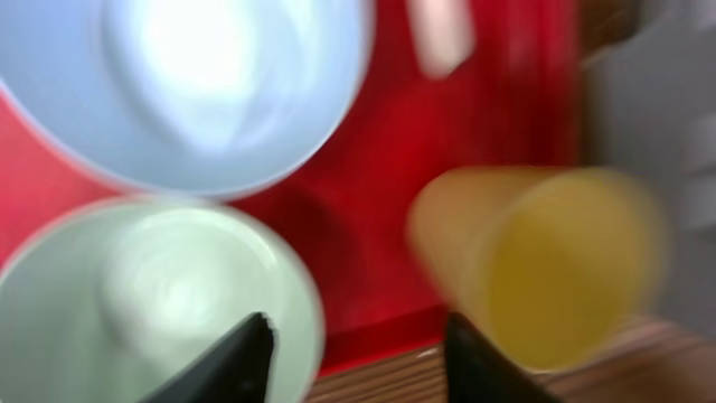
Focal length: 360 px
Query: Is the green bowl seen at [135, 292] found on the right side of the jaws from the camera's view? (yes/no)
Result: No
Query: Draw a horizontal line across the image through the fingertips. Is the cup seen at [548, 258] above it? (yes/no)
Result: Yes.
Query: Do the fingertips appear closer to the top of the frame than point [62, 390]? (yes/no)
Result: Yes.
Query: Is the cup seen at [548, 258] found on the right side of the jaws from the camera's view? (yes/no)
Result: Yes
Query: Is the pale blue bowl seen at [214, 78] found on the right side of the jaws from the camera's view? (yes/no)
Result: No
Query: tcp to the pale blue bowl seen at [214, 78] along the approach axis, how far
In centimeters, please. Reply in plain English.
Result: Along the gripper's pointing direction, the pale blue bowl seen at [214, 78] lies ahead of the fingertips by 9.9 cm.
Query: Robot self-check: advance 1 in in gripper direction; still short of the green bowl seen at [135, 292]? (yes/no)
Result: Yes
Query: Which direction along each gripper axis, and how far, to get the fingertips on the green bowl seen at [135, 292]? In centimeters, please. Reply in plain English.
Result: The hand-frame displacement from the fingertips to the green bowl seen at [135, 292] is 10.6 cm to the left, 4.3 cm down and 6.5 cm forward.
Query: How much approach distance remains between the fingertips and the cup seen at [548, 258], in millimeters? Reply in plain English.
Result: Only counting the approach direction, the cup seen at [548, 258] is forward of the fingertip plane by 55 mm.
